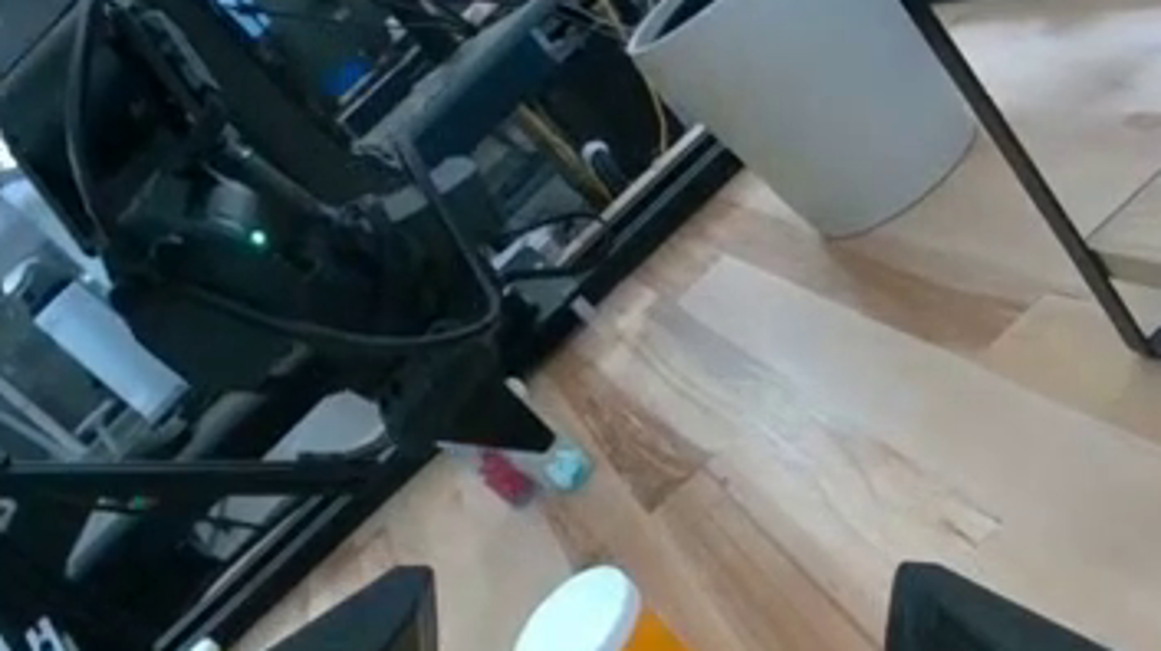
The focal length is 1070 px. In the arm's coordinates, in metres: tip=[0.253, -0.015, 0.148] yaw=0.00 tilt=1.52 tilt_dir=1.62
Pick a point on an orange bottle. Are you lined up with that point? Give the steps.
Orange bottle: at (596, 636)
Going straight down, the gripper lands: below the picture
Gap right in the picture ≈ -0.080 m
Gap up in the picture ≈ 0.158 m
Picture right, in the arm's axes = (cos(yaw), sin(yaw)) = (cos(0.00), sin(0.00)) = (1.000, 0.000)
Picture up, in the arm's axes = (-sin(yaw), cos(yaw)) = (0.000, 1.000)
Move = gap right · picture right + gap up · picture up = -0.080 · (1.000, 0.000) + 0.158 · (0.000, 1.000) = (-0.080, 0.158) m
Target = tip + move = (0.253, -0.015) + (-0.080, 0.158) = (0.173, 0.143) m
Length of the move = √((-0.080)² + 0.158²) = 0.177 m
Lined up (within 0.02 m)? 0.177 ≥ 0.02, so no
